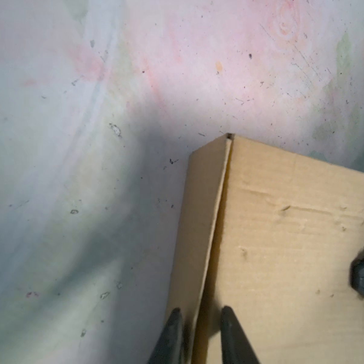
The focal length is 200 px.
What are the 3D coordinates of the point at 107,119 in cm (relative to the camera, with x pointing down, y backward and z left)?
(-3.2, -12.1, 4.1)

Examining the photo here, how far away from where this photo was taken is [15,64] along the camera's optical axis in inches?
4.16

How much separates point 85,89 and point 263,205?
0.359ft

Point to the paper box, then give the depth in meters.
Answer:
(295,252), 0.108 meters

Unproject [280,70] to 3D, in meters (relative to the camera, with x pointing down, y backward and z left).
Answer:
(-0.090, -0.176, -0.086)

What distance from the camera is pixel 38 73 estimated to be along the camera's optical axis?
0.357 ft

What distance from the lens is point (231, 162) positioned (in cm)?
9.8

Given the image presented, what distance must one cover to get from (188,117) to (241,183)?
63 mm

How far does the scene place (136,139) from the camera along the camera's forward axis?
127 millimetres

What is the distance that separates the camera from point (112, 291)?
12.1 centimetres

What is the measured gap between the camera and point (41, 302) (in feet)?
0.352

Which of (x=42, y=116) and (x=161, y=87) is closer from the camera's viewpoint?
(x=42, y=116)

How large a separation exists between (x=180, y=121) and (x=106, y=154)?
0.166 ft

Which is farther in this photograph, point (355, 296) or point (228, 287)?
point (355, 296)

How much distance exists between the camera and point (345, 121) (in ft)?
0.724

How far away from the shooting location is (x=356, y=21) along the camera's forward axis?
224 mm

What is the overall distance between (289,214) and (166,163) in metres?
0.080
